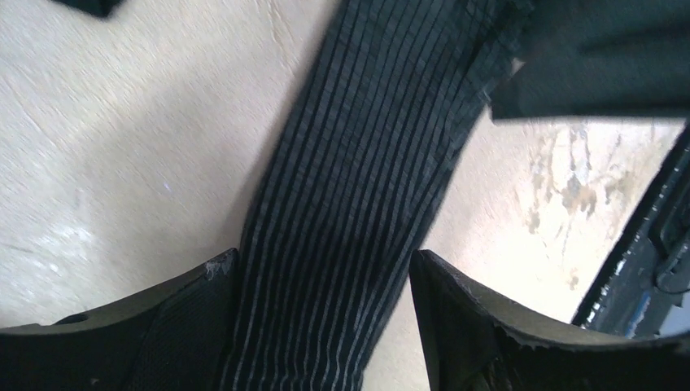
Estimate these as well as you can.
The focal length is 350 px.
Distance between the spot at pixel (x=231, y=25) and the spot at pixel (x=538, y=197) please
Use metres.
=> 0.218 m.
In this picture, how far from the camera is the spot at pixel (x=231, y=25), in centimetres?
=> 13.8 cm.
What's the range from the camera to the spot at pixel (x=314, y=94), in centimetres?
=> 15.6 cm.
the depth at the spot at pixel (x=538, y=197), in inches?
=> 9.5 in.
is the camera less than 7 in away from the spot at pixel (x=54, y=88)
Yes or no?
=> Yes.
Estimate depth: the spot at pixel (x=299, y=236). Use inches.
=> 6.4 in.
